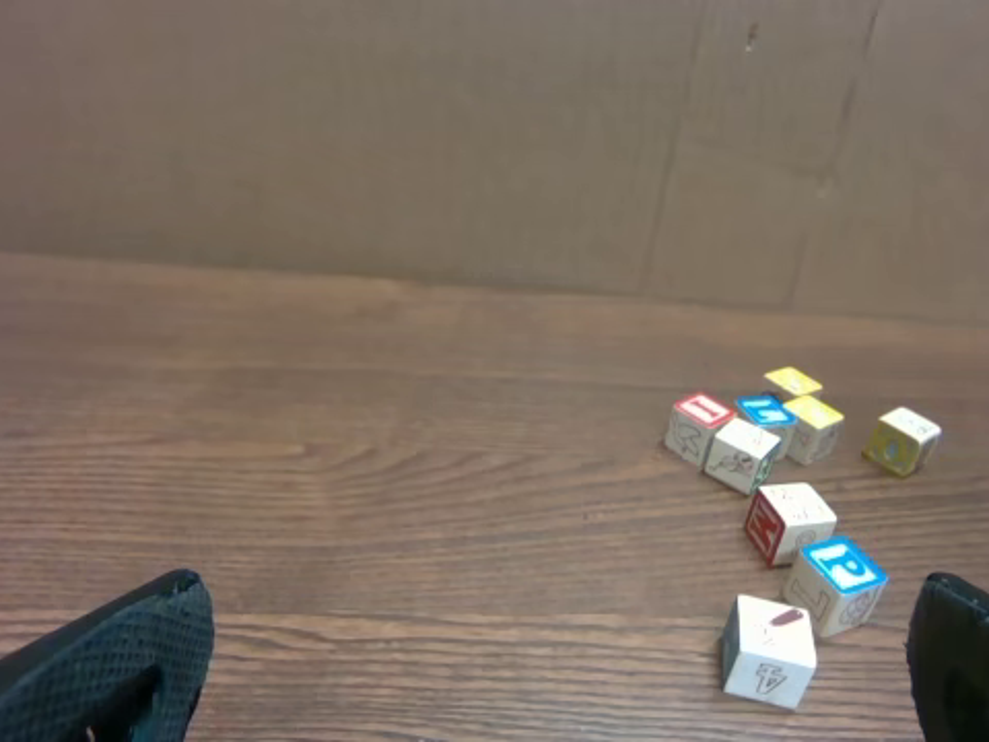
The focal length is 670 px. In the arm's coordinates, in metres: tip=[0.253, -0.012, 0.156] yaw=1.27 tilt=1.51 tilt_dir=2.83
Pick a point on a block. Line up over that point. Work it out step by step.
Block: pixel (769, 660)
Where the gripper would land: below the image
Error right in the image ≈ 0.106 m
Error up in the image ≈ 0.107 m
Image right, in the arm's axes = (cos(yaw), sin(yaw)) = (cos(1.27), sin(1.27)) = (0.296, 0.955)
Image up, in the arm's axes = (-sin(yaw), cos(yaw)) = (-0.955, 0.296)
Move = error right × image right + error up × image up = 0.106 × (0.296, 0.955) + 0.107 × (-0.955, 0.296) = (-0.071, 0.133) m
Target = tip + move = (0.253, -0.012) + (-0.071, 0.133) = (0.182, 0.121) m
Distance to move = √((-0.071)² + 0.133²) = 0.151 m
Lined up to begin with (within 0.02 m)? 0.151 ≥ 0.02, so no
